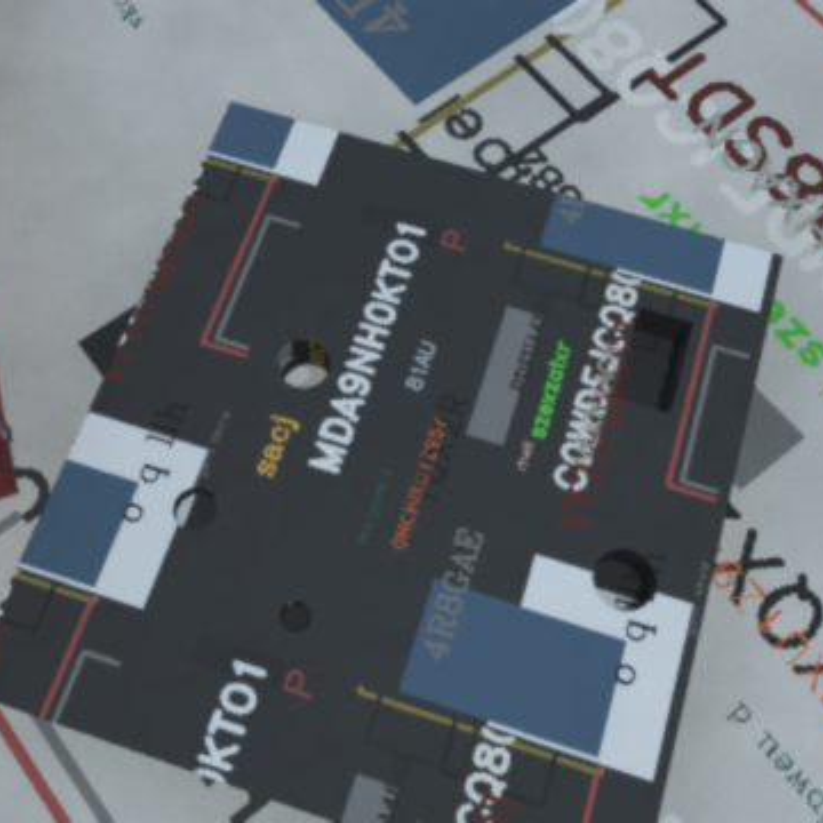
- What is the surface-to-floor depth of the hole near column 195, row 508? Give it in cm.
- 0.5 cm
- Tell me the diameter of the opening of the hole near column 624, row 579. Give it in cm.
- 1.4 cm
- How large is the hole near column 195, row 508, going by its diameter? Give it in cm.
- 1.0 cm
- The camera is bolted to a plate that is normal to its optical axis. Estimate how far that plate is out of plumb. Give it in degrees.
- 68°
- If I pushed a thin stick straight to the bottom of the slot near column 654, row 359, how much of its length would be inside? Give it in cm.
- 1.2 cm
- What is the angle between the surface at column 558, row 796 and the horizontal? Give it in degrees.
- 0°
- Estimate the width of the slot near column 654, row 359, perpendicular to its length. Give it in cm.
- 1.3 cm
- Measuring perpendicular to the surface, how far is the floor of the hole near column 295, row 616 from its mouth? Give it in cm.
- 0.5 cm
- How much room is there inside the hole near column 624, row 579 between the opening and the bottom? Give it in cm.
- 1.1 cm
